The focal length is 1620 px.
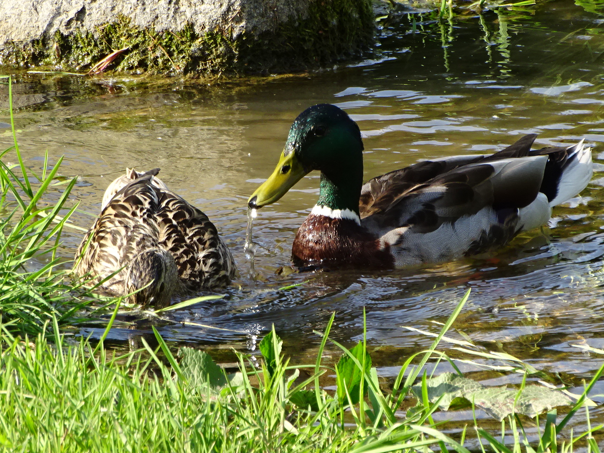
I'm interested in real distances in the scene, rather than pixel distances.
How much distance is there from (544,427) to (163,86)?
11.0 m

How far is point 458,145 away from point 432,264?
9.74ft

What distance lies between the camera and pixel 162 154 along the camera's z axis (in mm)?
13070

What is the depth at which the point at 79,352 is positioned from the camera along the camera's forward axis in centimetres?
565

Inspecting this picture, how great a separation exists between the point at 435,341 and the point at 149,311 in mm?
3292

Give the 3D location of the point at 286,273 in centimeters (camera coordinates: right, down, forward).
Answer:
(-10, 30, 1018)

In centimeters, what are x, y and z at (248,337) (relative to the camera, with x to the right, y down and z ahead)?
(-26, 53, 783)

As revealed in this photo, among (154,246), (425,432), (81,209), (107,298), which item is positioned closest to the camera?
(425,432)

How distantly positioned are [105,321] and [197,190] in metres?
4.75

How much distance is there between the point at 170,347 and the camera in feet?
24.5

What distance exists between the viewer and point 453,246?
413 inches

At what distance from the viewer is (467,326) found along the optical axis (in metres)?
8.06

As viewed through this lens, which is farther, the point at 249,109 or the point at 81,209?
the point at 249,109

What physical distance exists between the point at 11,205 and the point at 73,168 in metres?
1.27

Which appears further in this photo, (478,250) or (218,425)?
(478,250)

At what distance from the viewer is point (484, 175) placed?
10.8 meters

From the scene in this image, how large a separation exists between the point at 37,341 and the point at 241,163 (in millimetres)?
7616

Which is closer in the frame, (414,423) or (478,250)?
(414,423)

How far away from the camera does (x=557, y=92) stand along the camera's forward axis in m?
15.1

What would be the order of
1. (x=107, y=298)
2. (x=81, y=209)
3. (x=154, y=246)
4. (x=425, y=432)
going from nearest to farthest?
(x=425, y=432) → (x=107, y=298) → (x=154, y=246) → (x=81, y=209)

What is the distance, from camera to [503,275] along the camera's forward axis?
390 inches

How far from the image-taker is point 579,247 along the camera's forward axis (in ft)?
33.9

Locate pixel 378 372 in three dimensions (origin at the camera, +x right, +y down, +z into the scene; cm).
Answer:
(33, 62, 688)
